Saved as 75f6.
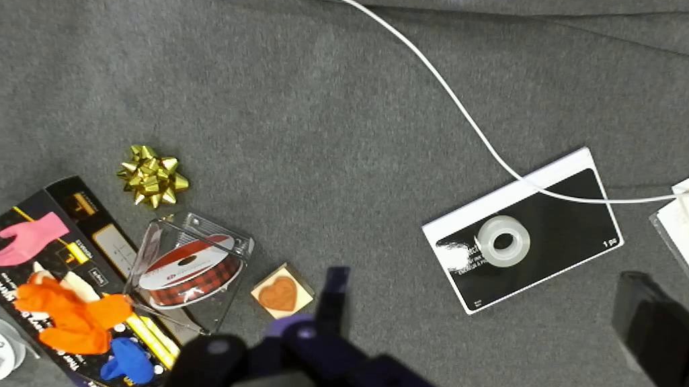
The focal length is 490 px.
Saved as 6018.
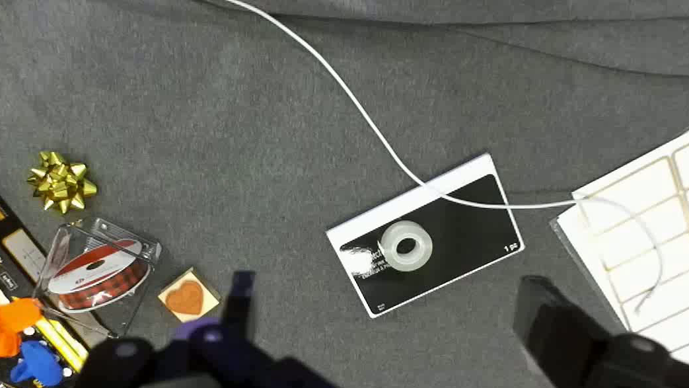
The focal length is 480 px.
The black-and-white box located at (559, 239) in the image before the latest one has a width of 4.8 inches.
